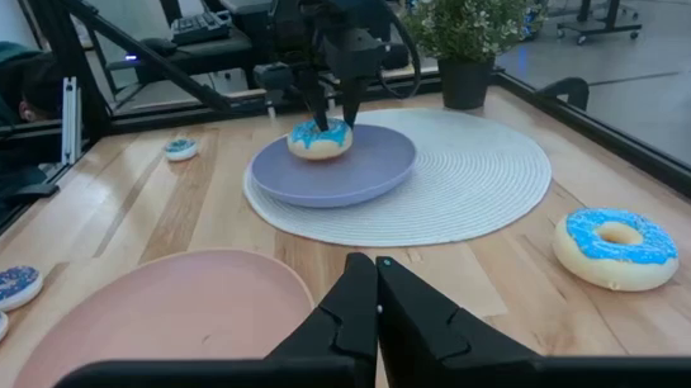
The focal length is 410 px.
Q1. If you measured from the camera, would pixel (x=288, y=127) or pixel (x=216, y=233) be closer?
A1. pixel (x=216, y=233)

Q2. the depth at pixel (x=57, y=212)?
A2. 493mm

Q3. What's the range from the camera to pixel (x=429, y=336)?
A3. 65mm

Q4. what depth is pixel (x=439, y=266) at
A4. 349mm

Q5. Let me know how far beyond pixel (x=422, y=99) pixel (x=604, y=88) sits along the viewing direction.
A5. 1977mm

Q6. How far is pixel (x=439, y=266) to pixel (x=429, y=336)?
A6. 294mm

